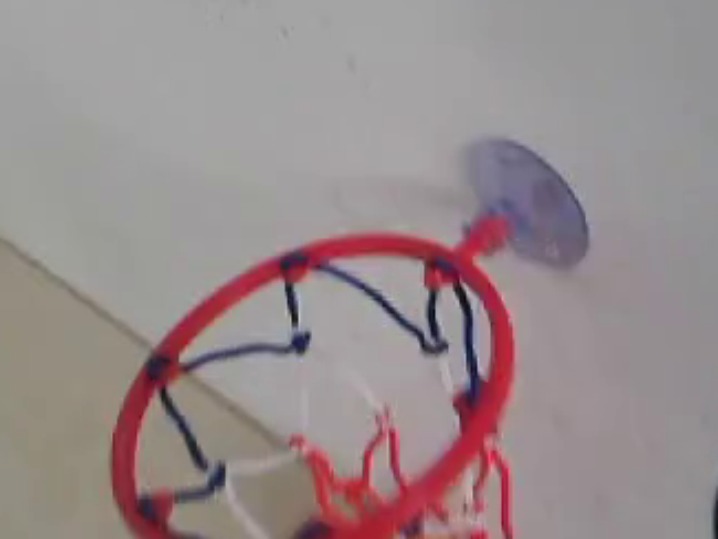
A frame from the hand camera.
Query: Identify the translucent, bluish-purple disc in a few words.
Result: A suction cup
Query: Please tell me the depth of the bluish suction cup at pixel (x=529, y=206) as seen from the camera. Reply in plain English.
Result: In camera coordinates, the bluish suction cup at pixel (x=529, y=206) has a depth of 0.275 metres.
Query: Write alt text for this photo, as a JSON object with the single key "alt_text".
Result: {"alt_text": "A toy basketball hoop with a red rim and a blue, white and red net, attached to a pale surface by a translucent suction cup."}
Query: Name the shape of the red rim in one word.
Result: Round
